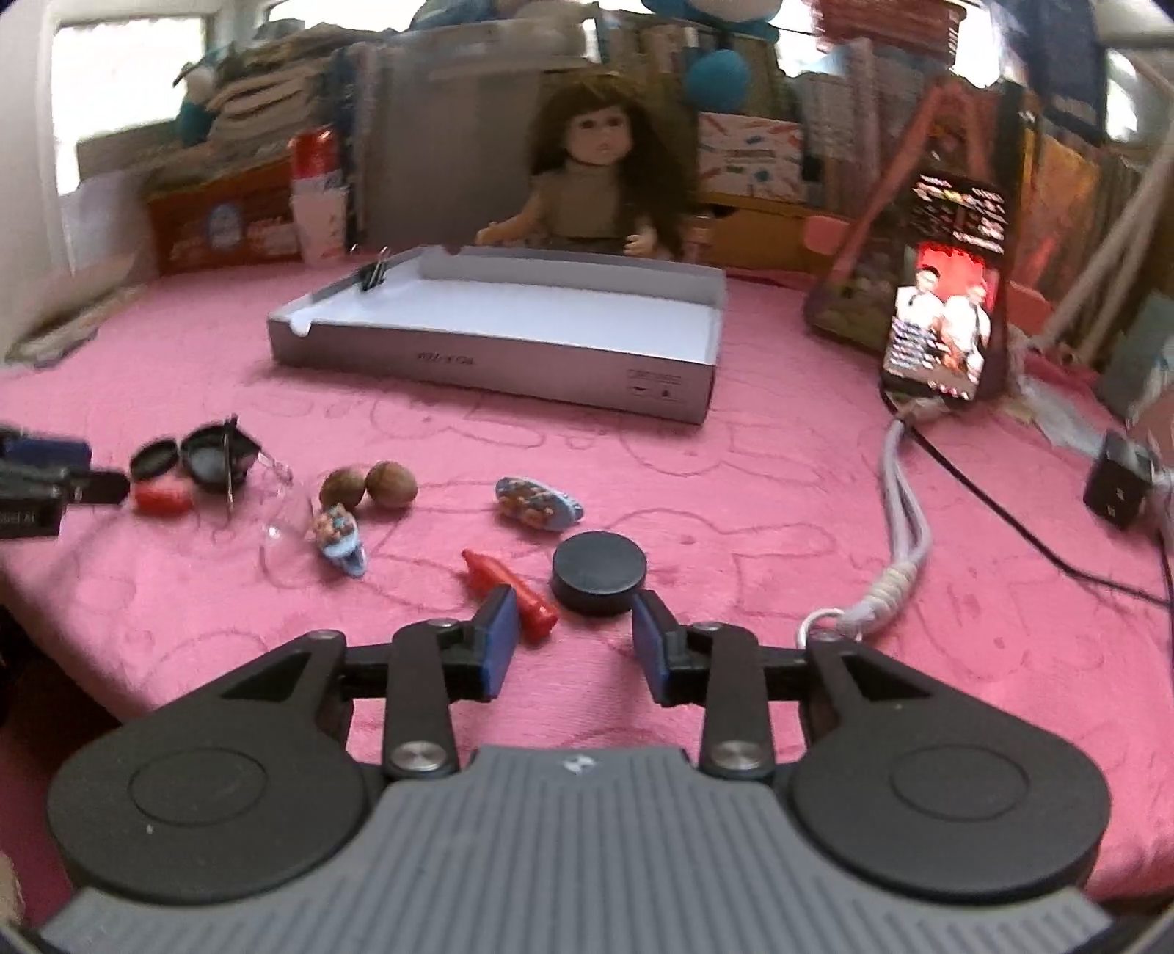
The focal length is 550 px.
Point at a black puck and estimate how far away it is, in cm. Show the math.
Position in the image: (599, 573)
Endpoints: (552, 561), (642, 586)
Apparent size = sqrt((642 - 552)**2 + (586 - 561)**2) = 93 px
Real size ~ 3.3 cm
Depth = focal length * real size / apparent size = 550 * 3.3 / 93 = 19.5 cm
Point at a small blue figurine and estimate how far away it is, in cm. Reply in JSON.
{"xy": [340, 540], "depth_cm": 19.2}
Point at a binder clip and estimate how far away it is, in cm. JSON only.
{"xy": [375, 277], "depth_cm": 44.7}
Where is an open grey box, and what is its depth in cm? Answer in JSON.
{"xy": [478, 360], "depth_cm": 30.5}
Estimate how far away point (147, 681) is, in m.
0.14
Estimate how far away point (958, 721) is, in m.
0.05
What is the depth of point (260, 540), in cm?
20.4
